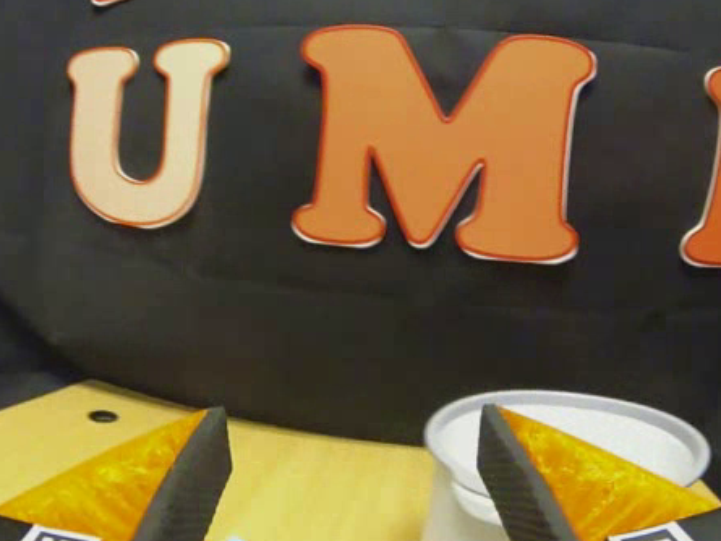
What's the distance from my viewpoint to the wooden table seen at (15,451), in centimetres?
58.9 centimetres
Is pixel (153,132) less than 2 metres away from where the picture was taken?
yep
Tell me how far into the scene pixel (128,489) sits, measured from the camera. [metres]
0.101 metres
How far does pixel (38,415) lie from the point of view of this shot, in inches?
28.0 inches
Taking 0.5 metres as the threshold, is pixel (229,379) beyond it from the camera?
yep
